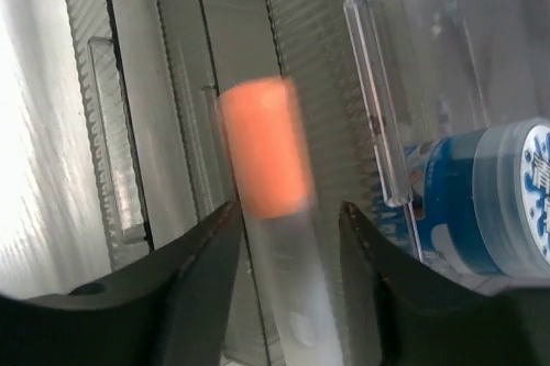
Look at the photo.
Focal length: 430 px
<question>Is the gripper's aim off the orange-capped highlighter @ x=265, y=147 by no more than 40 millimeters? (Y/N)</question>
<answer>Y</answer>
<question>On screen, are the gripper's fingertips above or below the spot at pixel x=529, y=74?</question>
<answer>below</answer>
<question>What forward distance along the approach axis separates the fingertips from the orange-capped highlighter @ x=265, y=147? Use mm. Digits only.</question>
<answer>13</answer>
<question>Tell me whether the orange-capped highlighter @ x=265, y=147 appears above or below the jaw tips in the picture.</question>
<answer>above</answer>
